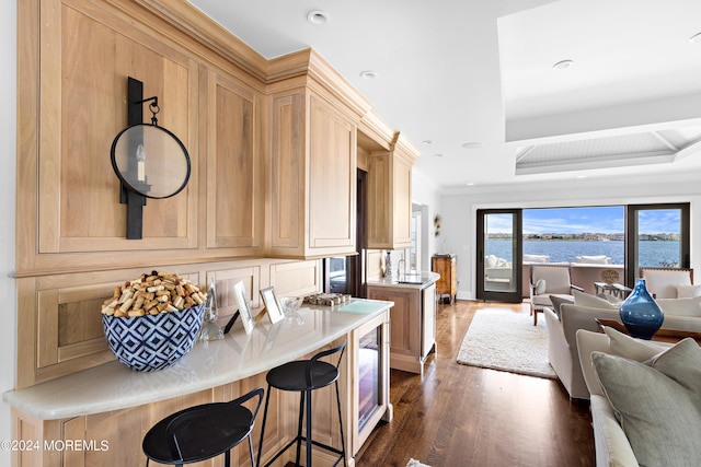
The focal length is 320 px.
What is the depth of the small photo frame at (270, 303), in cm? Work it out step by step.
Edge pixels: (265, 288), (278, 322)
Real size ≈ 21.2 cm
Size in pixels = sqrt((278 - 265)^2 + (322 - 288)^2) = 36 px
Depth = focal length * real size / size in pixels = 320 * 21.2 / 36 = 188.4 cm
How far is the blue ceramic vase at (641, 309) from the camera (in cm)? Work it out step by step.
Edge pixels: (639, 278), (650, 339)
Real size ≈ 37.7 cm
Size in pixels = sqrt((650 - 639)^2 + (339 - 278)^2) = 62 px
Depth = focal length * real size / size in pixels = 320 * 37.7 / 62 = 194.6 cm
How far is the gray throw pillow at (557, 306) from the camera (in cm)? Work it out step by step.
Edge pixels: (548, 296), (573, 303)
Real size ≈ 25.5 cm
Size in pixels = sqrt((573 - 548)^2 + (303 - 296)^2) = 26 px
Depth = focal length * real size / size in pixels = 320 * 25.5 / 26 = 313.8 cm
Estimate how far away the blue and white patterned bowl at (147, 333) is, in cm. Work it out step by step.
Edge pixels: (102, 327), (204, 316)
Real size ≈ 36.4 cm
Size in pixels = sqrt((204 - 102)^2 + (327 - 316)^2) = 103 px
Depth = focal length * real size / size in pixels = 320 * 36.4 / 103 = 113.1 cm
